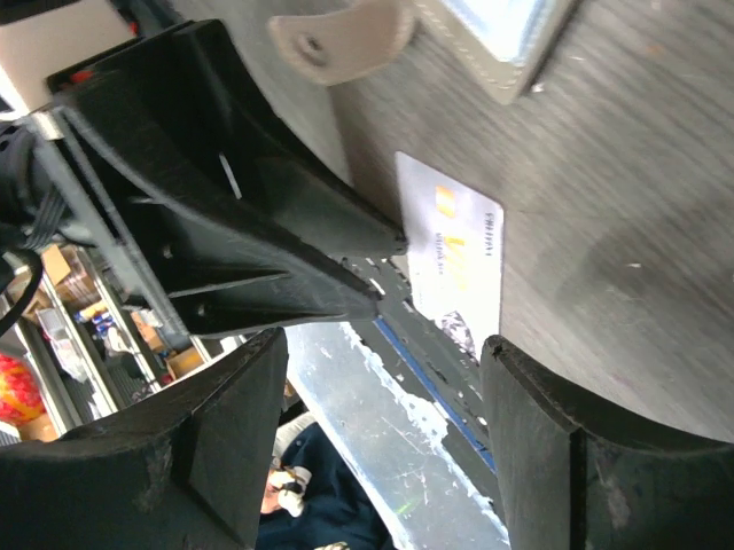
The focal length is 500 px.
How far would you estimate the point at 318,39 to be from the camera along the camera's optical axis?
5.23 inches

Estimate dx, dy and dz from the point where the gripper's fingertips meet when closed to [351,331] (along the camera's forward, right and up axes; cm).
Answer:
(19.6, -1.5, -1.9)

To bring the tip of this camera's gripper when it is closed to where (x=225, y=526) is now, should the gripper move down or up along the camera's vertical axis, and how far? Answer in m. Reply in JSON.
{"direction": "down", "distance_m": 0.028}

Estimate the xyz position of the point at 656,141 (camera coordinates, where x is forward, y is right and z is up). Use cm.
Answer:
(9.9, 5.9, 2.7)

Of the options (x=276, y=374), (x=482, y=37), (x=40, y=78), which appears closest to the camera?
(x=482, y=37)

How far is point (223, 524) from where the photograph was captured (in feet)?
0.31

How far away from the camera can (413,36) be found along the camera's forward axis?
0.479 feet

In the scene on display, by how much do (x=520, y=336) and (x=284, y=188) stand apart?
0.377ft

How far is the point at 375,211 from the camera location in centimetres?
21.2

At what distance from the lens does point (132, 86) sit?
6.41 inches

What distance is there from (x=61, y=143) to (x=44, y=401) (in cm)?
337.4

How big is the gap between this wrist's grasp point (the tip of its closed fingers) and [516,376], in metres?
0.05

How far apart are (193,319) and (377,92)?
0.373ft

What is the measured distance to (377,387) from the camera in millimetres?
362

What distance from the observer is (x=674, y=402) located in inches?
5.11

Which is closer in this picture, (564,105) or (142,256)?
(564,105)

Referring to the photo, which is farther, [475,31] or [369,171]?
[369,171]

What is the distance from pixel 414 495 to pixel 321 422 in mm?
284

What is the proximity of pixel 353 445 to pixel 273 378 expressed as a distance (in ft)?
1.57

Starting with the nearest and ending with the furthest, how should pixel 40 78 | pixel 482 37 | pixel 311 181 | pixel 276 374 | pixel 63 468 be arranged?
pixel 63 468
pixel 482 37
pixel 276 374
pixel 40 78
pixel 311 181

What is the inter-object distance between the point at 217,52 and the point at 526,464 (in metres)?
0.18

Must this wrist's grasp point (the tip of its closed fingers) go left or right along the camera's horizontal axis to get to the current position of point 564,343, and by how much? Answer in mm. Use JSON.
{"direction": "right", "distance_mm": 60}

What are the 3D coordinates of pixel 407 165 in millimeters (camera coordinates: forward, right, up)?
(185, 15, 41)

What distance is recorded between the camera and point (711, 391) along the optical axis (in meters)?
0.12

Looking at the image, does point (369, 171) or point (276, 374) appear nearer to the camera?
point (276, 374)

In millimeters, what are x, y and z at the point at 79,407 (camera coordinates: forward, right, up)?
(3086, -1748, -809)

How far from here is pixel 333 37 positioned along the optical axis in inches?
5.33
